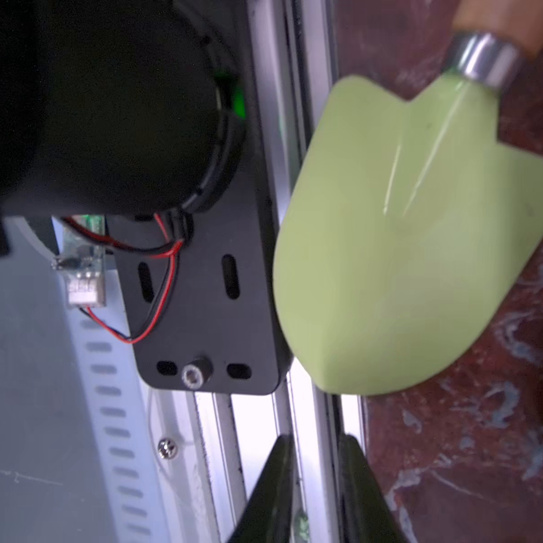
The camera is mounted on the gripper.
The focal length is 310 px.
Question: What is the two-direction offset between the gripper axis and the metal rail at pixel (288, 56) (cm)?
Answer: Left 1.0 cm; up 10.3 cm

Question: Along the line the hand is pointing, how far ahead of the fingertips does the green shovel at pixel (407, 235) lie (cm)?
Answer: 2.0 cm

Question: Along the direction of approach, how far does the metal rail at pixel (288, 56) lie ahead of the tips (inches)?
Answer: 2.4 in

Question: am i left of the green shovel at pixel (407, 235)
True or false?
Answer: True

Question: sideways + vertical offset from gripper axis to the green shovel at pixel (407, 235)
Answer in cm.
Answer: Right 2.6 cm; up 5.8 cm

